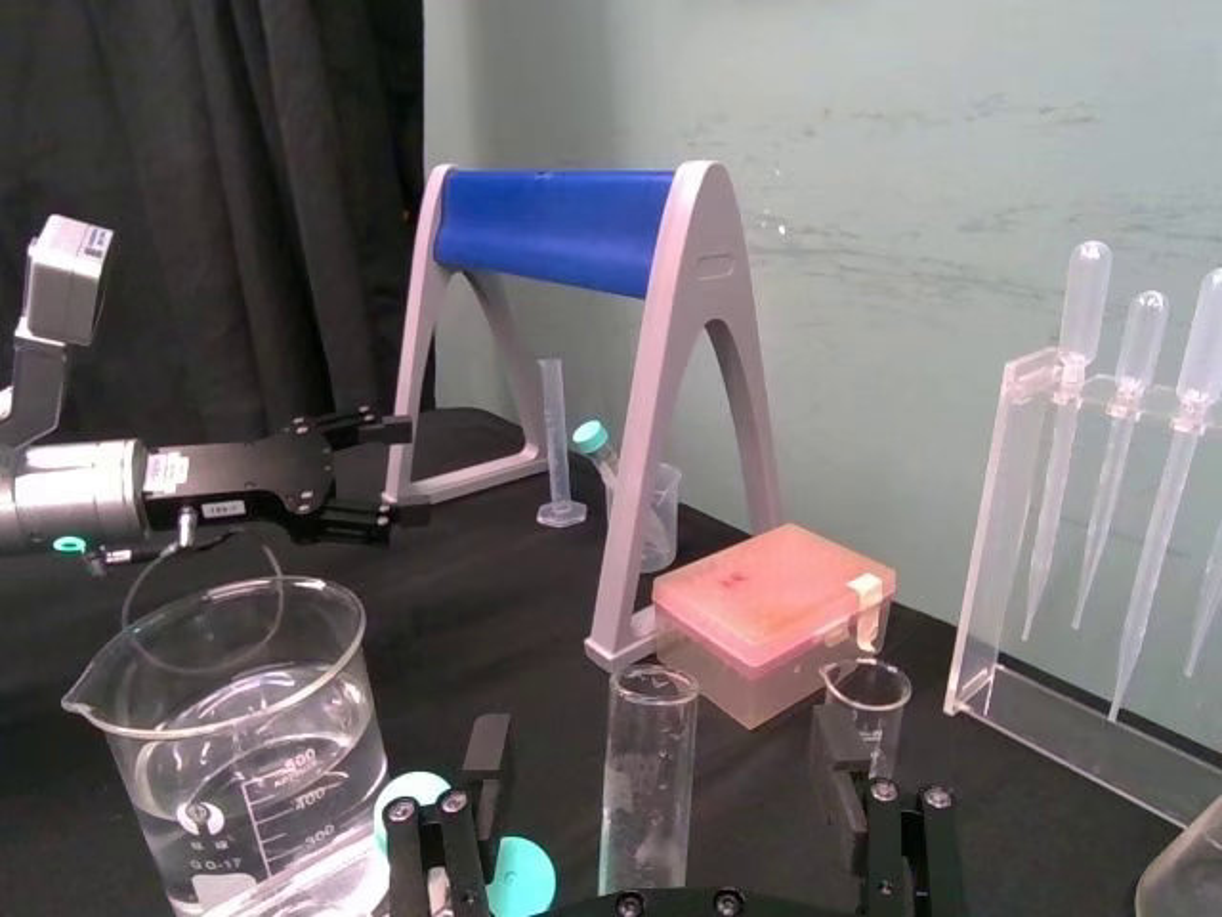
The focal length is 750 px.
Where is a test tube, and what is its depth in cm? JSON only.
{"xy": [562, 511], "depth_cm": 62.1}
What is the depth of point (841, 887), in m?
0.307
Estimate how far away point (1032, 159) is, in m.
0.601
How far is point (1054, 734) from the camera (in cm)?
37.4
